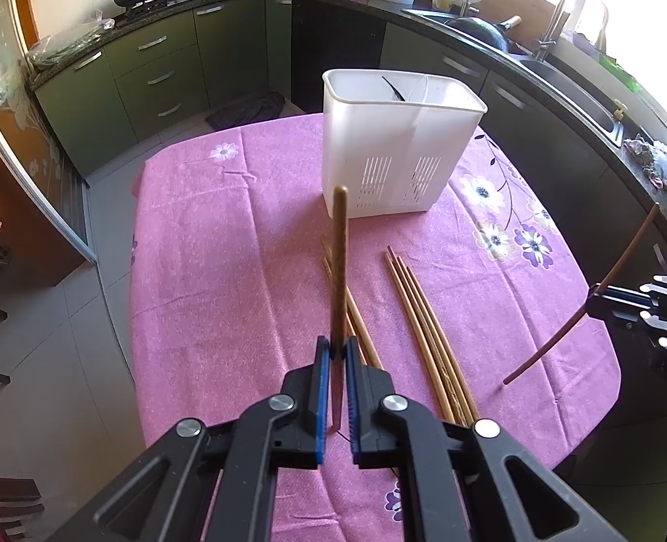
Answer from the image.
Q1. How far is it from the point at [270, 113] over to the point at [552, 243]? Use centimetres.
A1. approximately 167.8 cm

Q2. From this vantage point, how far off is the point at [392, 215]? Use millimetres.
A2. approximately 346 mm

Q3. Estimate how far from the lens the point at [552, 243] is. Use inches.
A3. approximately 13.9 in

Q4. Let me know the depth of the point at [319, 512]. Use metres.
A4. approximately 0.194 m

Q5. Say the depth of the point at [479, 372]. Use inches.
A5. approximately 10.4 in

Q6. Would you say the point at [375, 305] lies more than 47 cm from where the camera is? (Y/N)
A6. N

